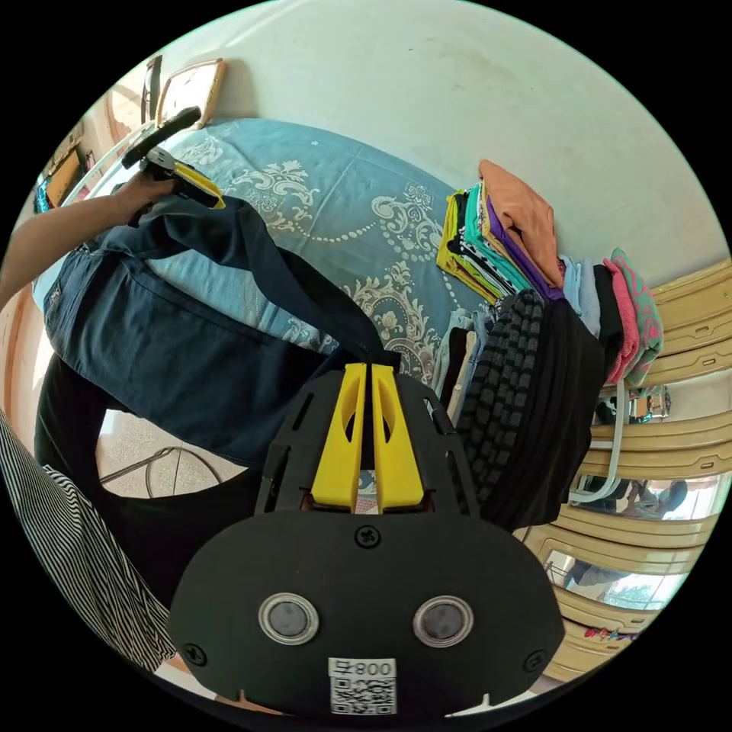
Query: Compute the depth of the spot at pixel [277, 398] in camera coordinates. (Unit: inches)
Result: Looks like 13.3 inches.
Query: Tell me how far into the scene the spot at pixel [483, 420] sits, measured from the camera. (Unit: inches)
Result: Approximately 10.9 inches.
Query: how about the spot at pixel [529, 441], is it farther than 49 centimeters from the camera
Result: No.
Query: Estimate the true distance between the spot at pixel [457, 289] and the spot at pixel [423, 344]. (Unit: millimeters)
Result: Roughly 202 millimeters in a straight line.
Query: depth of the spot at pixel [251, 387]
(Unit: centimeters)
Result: The camera is 32.6 centimeters from the spot at pixel [251, 387].
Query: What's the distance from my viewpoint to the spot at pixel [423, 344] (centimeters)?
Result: Its depth is about 44.3 centimeters.
